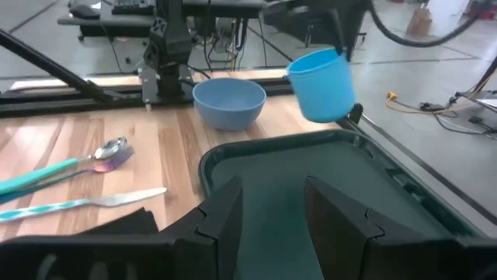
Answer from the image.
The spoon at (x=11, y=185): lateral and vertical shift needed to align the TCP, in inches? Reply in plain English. Jog 13.9 inches to the left and 5.1 inches down.
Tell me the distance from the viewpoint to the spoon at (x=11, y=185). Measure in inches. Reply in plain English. It's about 14.1 inches away.
